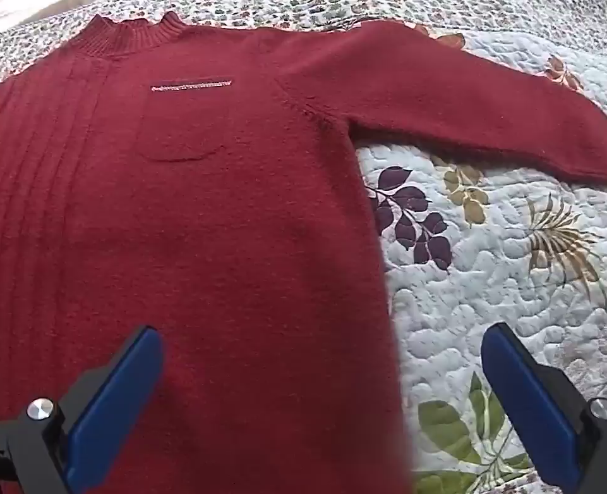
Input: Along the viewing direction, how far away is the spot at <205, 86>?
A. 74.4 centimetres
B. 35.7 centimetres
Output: B
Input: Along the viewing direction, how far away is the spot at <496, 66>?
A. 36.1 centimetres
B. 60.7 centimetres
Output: A
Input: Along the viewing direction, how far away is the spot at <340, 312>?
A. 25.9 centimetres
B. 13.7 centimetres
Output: A
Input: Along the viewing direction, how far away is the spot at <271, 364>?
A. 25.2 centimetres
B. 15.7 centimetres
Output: A
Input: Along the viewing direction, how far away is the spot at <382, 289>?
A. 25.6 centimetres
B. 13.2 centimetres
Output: A
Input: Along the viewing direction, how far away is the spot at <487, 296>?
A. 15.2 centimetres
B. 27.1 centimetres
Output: B
